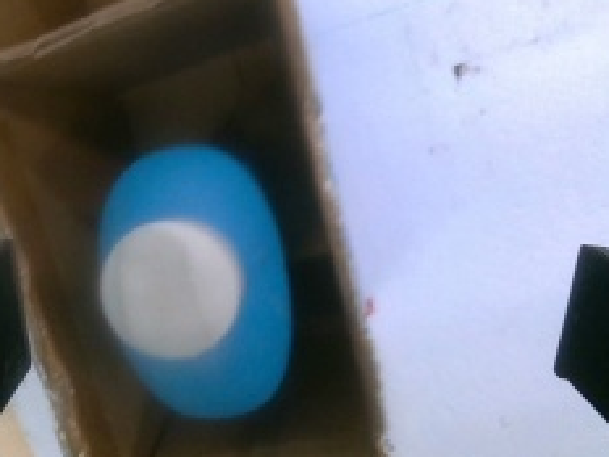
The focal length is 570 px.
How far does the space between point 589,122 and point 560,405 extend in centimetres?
15.3

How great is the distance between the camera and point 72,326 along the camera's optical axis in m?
0.179

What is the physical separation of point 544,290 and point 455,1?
0.518 feet

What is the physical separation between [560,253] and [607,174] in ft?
0.151

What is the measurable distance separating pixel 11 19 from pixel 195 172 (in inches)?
4.43

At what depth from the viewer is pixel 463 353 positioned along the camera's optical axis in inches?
12.78

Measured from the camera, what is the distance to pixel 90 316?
0.193m

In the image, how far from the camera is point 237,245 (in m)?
0.135

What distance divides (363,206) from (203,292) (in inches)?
7.75

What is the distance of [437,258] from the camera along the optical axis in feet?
1.041

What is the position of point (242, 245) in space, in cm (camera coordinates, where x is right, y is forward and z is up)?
(-1.5, 13.7, -0.4)

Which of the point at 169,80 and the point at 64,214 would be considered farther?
the point at 169,80

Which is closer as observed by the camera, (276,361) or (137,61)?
(276,361)

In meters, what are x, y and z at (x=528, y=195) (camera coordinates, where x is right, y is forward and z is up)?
(0.115, 0.314, 0.017)

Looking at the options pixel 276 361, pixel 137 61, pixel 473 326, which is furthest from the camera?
pixel 473 326

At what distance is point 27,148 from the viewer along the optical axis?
6.97 inches

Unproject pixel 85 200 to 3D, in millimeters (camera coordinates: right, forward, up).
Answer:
(-86, 214, 11)

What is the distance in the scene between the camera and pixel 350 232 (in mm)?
314

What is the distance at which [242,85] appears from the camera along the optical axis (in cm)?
30.0

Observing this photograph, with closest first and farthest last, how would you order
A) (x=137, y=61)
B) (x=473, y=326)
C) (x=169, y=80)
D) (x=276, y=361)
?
(x=276, y=361) < (x=137, y=61) < (x=169, y=80) < (x=473, y=326)

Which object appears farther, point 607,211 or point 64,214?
point 607,211

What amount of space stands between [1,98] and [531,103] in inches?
9.95

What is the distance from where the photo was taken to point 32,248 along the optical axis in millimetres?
165
